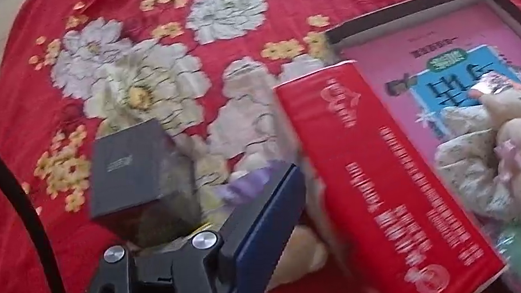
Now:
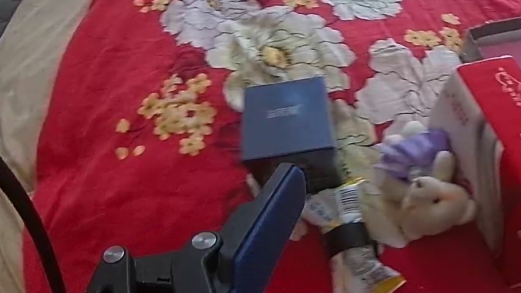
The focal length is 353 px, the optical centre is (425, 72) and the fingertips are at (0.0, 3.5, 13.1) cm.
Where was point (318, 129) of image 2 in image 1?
[146, 178]
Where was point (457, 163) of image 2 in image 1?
[302, 199]
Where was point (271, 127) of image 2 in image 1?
[112, 181]
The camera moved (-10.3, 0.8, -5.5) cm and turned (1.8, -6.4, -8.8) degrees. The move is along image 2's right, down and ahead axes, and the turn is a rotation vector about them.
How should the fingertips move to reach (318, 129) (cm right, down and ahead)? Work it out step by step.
Match in image 1: (146, 178)
Lens distortion: too large to triangulate
Depth by eye ~ 25.6 cm
Right of the camera ~ -8.1 cm
Down from the camera ~ 4.3 cm
From the fingertips = (right, down, depth) - fingertips = (-8.1, 4.3, 25.6) - (0.0, 3.5, 13.1) = (-8.1, 0.8, 12.5) cm
Would the fingertips close on that exact spot? no
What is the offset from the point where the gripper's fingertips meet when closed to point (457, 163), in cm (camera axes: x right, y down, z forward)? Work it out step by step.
Match in image 1: (302, 199)
Lens distortion: too large to triangulate
Depth by eye ~ 29.1 cm
Right of the camera ~ 2.7 cm
Down from the camera ~ 7.7 cm
From the fingertips = (right, down, depth) - fingertips = (2.7, 7.7, 29.1) - (0.0, 3.5, 13.1) = (2.7, 4.2, 16.0) cm
Would the fingertips close on that exact spot? no
